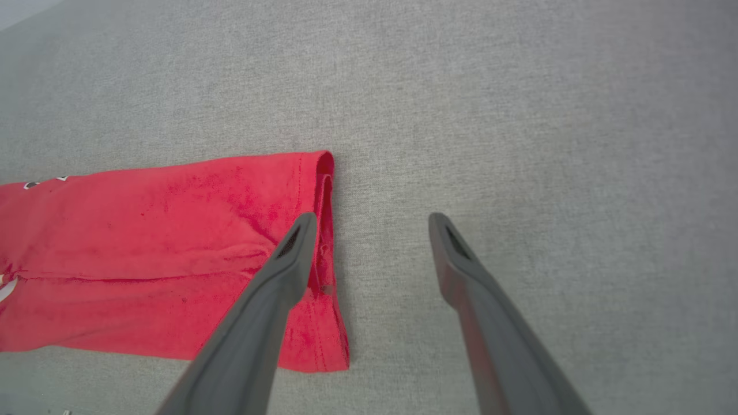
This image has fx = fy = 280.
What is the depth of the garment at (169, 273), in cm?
20.4
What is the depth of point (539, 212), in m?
0.162
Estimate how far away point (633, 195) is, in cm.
15.5
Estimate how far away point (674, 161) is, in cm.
15.4
